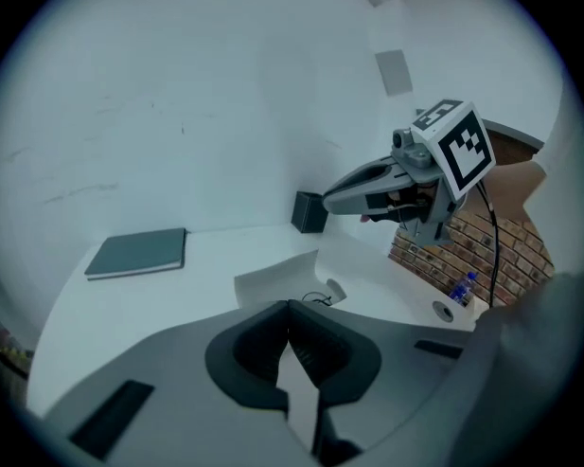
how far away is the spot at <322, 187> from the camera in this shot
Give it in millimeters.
543mm

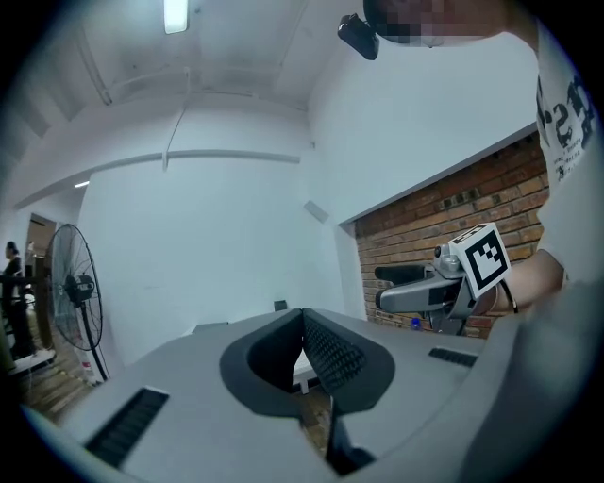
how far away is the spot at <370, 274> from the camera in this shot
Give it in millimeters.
1126mm

